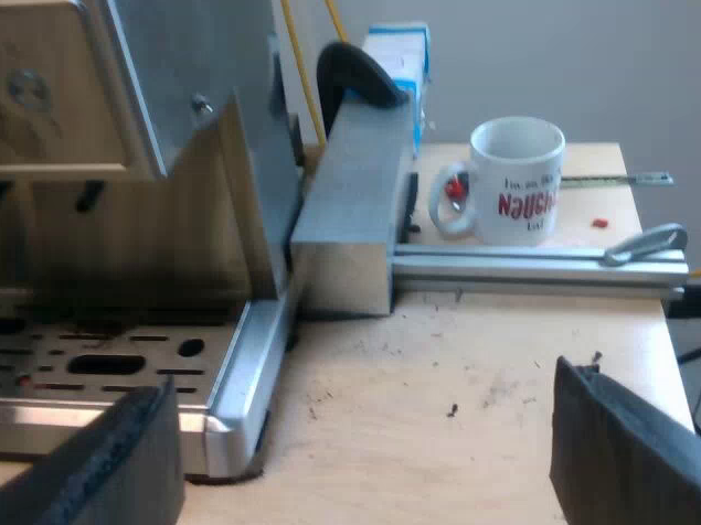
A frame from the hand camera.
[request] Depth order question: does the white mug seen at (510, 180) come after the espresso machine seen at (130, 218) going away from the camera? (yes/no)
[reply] Yes.
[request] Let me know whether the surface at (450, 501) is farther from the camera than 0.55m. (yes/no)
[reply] No.
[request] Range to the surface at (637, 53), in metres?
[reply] 1.163m.
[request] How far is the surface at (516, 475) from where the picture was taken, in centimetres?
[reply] 43.9cm.
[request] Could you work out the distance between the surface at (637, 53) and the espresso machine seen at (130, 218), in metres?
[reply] 0.986m.
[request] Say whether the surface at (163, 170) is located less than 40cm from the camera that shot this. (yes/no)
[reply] Yes.
